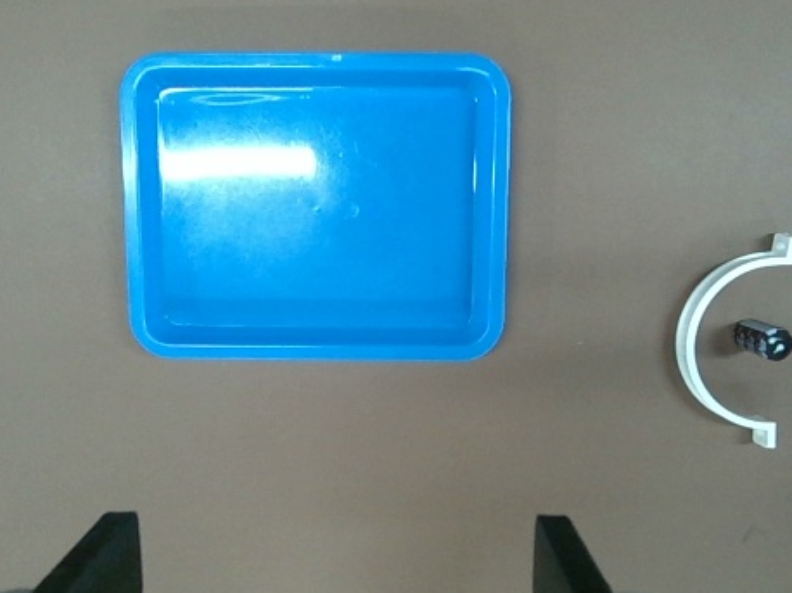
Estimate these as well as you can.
Before I pick it up, is the blue plastic tray wider than 700 mm? (yes/no)
No.
Estimate how far from the lens the white C-shaped clip is. Measure in mm. Digits only.
595
What depth would a depth sensor at the camera report for the blue plastic tray in mm? Digits only.
606
